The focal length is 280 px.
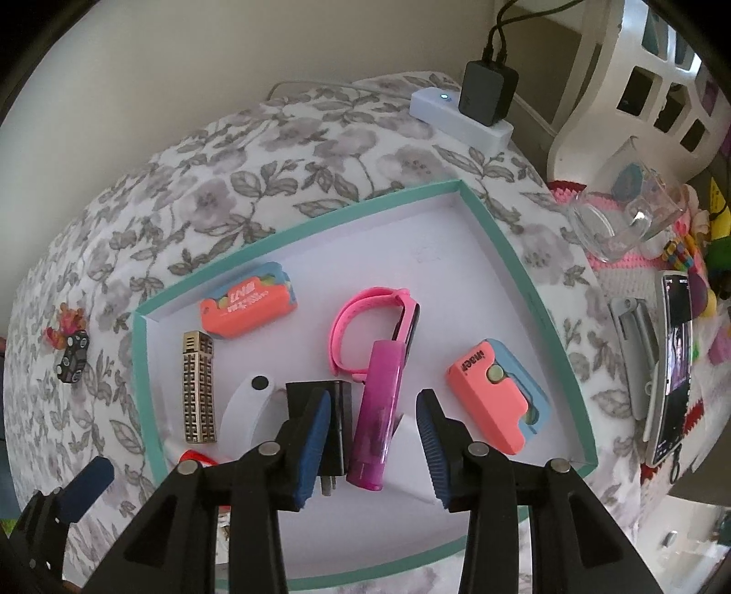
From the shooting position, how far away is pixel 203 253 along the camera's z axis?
21.9 cm

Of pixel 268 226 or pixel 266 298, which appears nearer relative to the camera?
pixel 266 298

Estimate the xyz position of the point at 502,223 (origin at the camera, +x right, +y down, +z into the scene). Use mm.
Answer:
(110, -82, 207)

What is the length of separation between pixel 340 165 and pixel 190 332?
0.20 meters

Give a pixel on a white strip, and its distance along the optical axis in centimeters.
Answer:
(486, 135), 21.7 centimeters

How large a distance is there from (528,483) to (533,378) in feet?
0.40

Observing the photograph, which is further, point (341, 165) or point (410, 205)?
point (341, 165)

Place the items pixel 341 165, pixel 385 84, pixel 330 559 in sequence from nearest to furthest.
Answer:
pixel 330 559 → pixel 341 165 → pixel 385 84

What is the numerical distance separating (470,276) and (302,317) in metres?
0.12

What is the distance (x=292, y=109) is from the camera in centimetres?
28.2

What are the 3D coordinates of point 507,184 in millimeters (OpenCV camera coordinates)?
(130, -130, 221)

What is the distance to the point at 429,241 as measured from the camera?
7.94 inches

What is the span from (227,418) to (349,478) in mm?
70

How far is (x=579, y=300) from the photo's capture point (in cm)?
18.2

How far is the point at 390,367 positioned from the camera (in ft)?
0.48

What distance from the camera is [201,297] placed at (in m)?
0.20

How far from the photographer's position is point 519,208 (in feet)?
0.70

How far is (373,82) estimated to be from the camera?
0.29 metres
